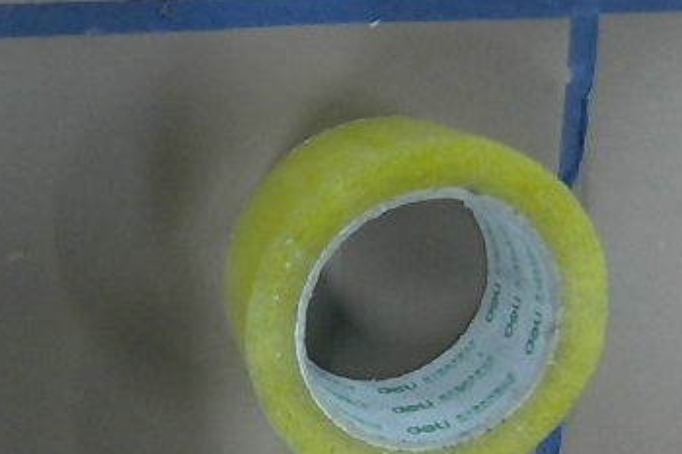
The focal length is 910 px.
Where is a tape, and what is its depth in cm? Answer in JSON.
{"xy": [449, 423], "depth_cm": 28.9}
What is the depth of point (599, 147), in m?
0.310
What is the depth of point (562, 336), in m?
0.276
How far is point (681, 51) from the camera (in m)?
0.303
